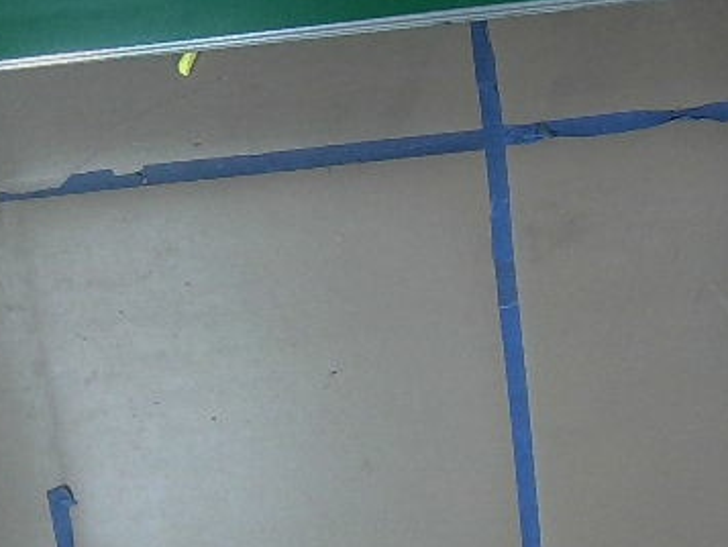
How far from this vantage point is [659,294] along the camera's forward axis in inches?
18.56

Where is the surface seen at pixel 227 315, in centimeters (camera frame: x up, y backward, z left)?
(-2.2, -49.7, 7.0)

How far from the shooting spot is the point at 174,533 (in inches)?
20.19

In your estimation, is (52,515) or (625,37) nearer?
(625,37)

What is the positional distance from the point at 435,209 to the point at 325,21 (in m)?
0.117

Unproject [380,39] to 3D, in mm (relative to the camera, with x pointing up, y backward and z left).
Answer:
(115, -474, -9)

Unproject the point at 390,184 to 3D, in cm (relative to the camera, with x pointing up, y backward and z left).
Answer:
(4.5, -48.1, -1.4)

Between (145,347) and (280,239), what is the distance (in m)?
0.091

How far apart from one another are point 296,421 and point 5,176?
0.192 meters

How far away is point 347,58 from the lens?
47.6 cm

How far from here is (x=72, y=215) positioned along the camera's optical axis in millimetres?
500

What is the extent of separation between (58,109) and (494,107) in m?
0.218

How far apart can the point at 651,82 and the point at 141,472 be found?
33.2cm

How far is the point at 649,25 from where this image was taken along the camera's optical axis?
18.06 inches

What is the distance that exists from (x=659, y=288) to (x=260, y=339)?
0.682 feet

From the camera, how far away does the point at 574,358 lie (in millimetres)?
480

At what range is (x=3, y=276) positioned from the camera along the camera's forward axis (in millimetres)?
507

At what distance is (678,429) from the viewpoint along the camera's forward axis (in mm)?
477

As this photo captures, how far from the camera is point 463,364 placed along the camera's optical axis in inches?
19.14

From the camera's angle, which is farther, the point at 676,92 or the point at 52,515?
the point at 52,515
